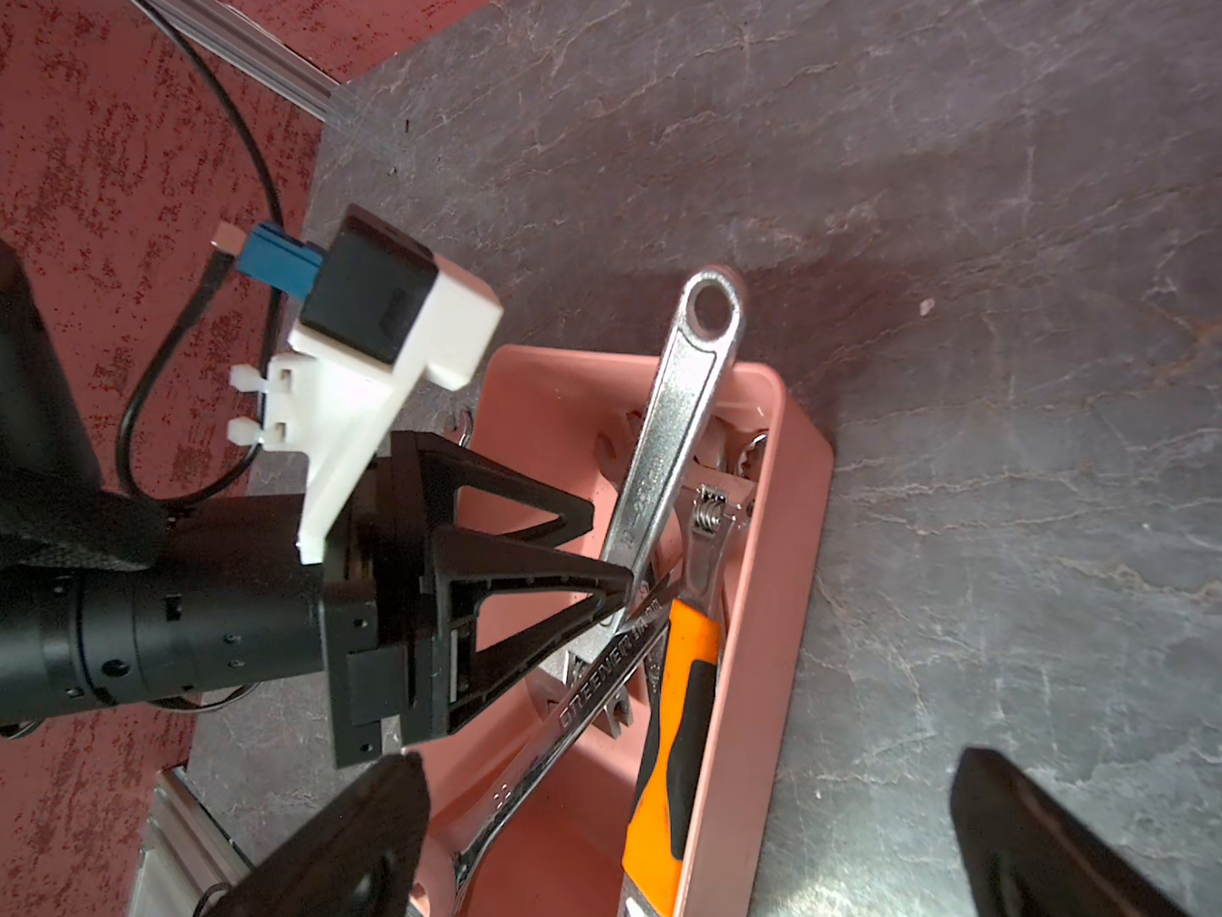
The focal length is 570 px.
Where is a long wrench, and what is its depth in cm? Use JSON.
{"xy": [699, 351], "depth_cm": 17.7}
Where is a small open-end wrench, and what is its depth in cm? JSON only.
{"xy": [456, 845], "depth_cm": 24.2}
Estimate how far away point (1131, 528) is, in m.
0.202
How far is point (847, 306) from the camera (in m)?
0.274
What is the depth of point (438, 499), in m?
0.234
